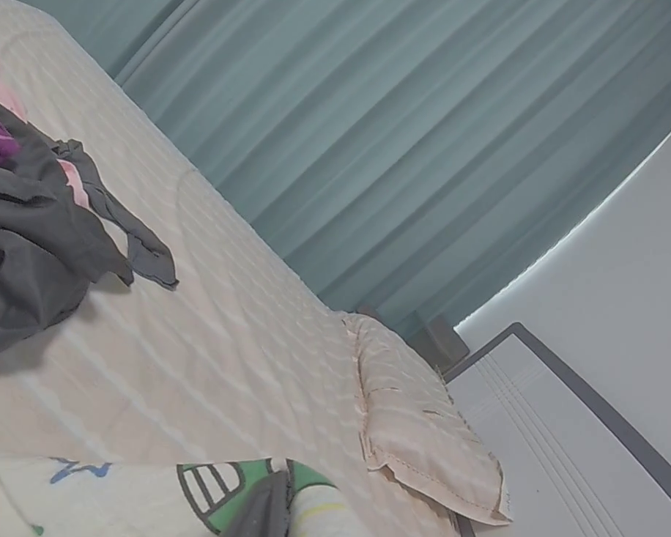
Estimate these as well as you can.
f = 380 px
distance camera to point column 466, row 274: 63 in
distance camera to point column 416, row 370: 45 in
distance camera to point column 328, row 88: 54 in
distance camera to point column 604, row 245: 50 in
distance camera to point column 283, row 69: 53 in
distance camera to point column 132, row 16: 50 in
